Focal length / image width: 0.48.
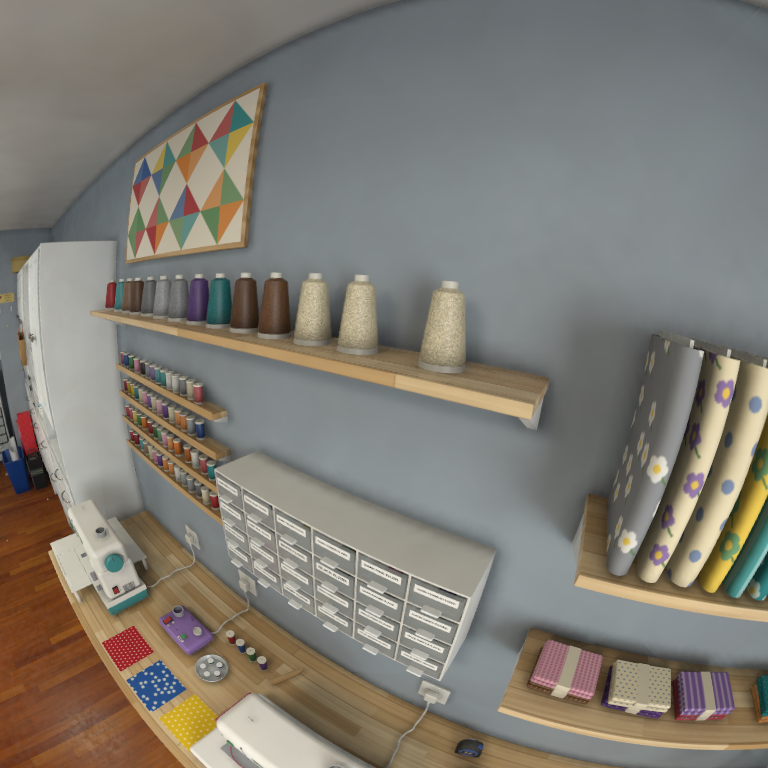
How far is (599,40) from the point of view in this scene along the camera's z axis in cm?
31.3

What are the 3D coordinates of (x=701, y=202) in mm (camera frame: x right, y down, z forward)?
(425, -243, 318)

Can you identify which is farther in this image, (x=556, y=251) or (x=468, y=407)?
(x=468, y=407)

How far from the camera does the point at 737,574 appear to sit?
22.8 cm

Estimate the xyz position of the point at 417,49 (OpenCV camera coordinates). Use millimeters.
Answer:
(60, -599, 463)

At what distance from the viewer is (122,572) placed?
934 mm

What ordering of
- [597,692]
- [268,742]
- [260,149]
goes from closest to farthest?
[597,692]
[268,742]
[260,149]

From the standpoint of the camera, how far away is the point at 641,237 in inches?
14.93

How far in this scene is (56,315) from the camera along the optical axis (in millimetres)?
1054

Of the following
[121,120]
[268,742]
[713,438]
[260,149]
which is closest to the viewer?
[713,438]

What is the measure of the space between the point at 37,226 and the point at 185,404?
131.60 inches

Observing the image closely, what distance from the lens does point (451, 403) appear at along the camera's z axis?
1.897ft

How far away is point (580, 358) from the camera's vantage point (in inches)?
18.10

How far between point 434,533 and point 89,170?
2.20 m

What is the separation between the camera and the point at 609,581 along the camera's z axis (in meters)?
0.30

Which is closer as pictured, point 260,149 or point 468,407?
point 468,407

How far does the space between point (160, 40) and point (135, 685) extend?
1.76m

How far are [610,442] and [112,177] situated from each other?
2.09 meters

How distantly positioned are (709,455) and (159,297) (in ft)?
3.67

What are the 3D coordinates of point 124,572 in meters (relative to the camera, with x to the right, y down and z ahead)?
(-0.908, 0.659, 0.941)

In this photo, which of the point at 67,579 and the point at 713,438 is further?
the point at 67,579

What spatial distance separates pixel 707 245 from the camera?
1.078 ft

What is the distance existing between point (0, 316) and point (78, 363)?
8.397 feet
